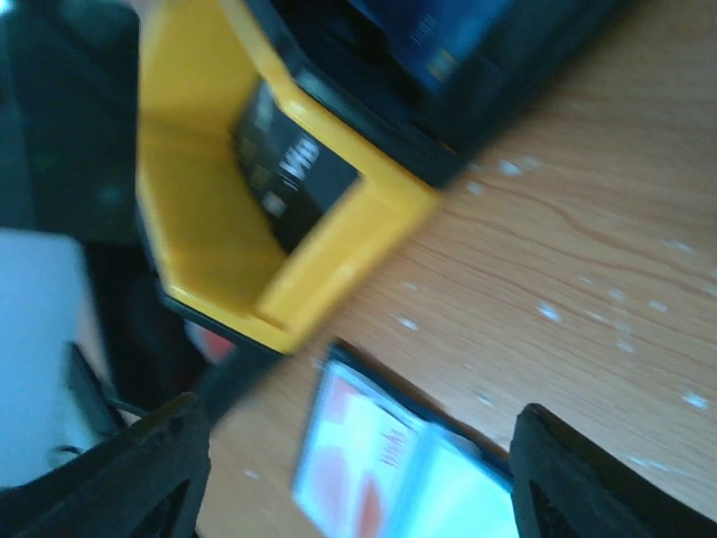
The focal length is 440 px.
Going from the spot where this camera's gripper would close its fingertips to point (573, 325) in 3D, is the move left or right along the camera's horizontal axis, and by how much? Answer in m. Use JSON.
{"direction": "right", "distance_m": 0.078}

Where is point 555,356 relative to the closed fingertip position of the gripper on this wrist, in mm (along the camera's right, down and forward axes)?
(74, 2, 71)

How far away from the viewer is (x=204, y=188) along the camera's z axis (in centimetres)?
26.7

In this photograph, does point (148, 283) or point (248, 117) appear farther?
point (148, 283)

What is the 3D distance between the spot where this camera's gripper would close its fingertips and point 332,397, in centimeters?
14.2

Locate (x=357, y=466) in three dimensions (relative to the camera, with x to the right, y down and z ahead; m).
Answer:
(0.000, 0.101, 0.221)

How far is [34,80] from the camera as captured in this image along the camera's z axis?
0.455 ft

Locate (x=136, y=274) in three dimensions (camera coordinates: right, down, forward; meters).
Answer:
(-0.175, 0.006, 0.343)

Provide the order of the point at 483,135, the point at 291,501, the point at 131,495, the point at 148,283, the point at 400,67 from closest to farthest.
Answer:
1. the point at 131,495
2. the point at 483,135
3. the point at 400,67
4. the point at 291,501
5. the point at 148,283

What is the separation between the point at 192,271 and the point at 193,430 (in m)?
0.148

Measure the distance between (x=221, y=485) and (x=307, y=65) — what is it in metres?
0.321

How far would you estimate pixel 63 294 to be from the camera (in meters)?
0.635

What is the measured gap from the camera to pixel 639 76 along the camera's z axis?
14.6 centimetres

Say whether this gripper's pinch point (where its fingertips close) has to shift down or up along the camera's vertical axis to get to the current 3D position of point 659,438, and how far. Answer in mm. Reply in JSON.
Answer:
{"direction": "down", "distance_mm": 24}

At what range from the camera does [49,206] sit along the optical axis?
15.7 cm

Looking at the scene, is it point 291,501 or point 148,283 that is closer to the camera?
point 291,501

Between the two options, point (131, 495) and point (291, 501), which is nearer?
point (131, 495)

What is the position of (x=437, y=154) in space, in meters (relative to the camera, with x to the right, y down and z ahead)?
(0.028, -0.040, 0.156)

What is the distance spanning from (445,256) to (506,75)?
0.082 meters

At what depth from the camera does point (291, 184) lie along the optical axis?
258mm

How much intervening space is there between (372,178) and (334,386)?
0.118 meters

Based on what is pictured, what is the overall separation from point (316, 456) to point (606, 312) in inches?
6.58

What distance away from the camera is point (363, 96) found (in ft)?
0.513

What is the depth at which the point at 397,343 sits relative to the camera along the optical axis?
219 mm

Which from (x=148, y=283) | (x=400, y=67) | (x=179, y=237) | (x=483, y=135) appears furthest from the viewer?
(x=148, y=283)

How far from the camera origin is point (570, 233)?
0.531ft

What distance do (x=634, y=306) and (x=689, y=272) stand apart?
19mm
